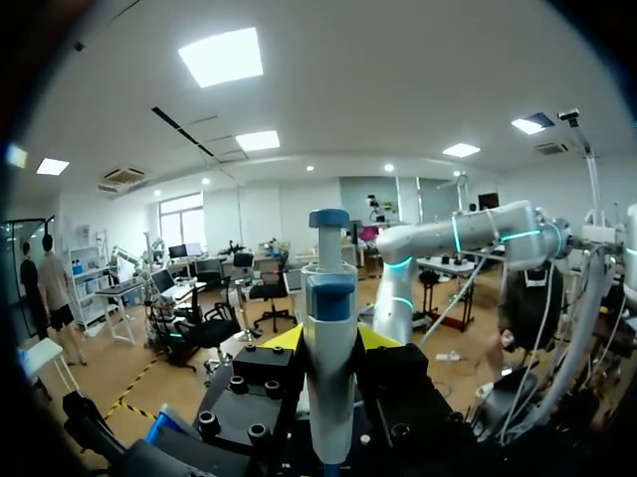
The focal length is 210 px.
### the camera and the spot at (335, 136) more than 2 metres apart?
Yes.

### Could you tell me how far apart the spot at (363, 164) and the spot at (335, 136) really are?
~1.47 metres

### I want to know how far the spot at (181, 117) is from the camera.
It's about 1.55 metres away.

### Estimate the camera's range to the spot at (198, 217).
4.92 metres.

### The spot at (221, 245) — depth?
Around 4.94 metres.

